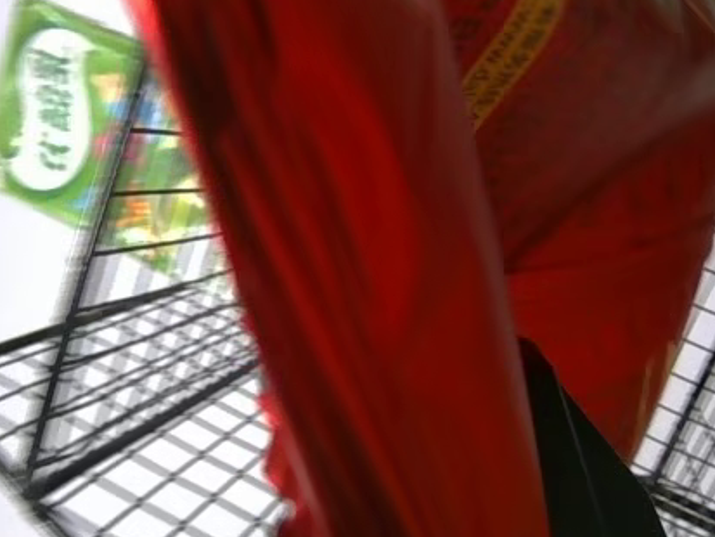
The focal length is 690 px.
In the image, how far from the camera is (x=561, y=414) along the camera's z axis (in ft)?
0.242

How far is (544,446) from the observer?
0.070 metres

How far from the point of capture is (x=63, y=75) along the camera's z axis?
849 mm

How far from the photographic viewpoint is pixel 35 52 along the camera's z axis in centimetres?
85.2

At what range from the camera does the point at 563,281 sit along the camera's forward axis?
10.5 centimetres

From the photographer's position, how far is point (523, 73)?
3.36 inches

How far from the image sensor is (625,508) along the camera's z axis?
0.067m

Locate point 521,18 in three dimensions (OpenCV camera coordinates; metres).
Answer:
(0.020, -0.030, 0.081)

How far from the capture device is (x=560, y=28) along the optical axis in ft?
0.273

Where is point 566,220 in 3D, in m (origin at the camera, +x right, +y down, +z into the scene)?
(0.031, -0.007, 0.101)

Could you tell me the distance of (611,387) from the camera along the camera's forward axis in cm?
11.6
